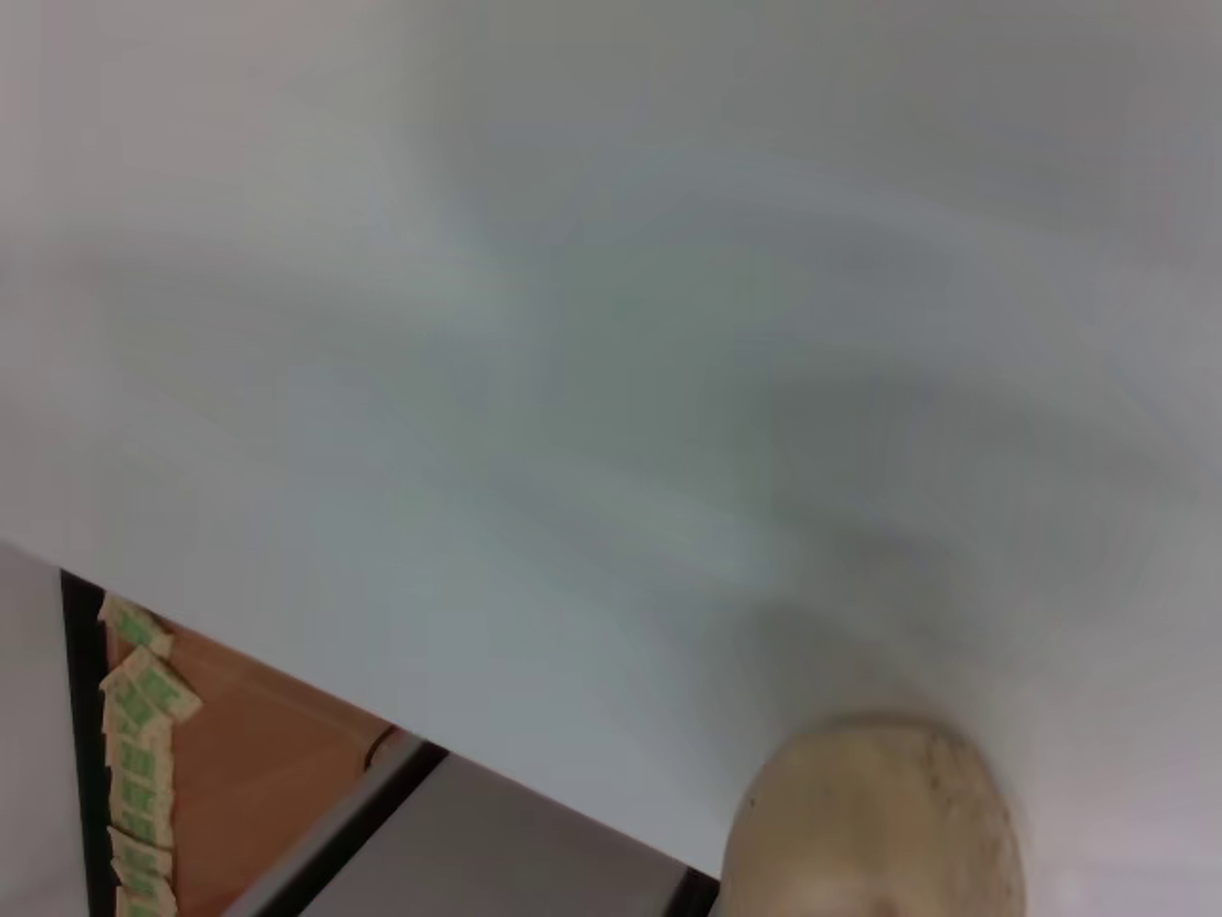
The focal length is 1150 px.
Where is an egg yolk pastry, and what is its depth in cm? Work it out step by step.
Position in the image: (875, 828)
Opposite edges: (736, 814), (1011, 814)
Size in the image = 1011 - 736 = 275 px
Real size ≈ 5.1 cm
Distance from the camera = focal length * real size / size in the image = 1150 * 5.1 / 275 = 21.3 cm
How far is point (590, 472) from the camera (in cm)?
24.6
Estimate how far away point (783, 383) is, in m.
0.220
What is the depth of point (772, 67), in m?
0.199
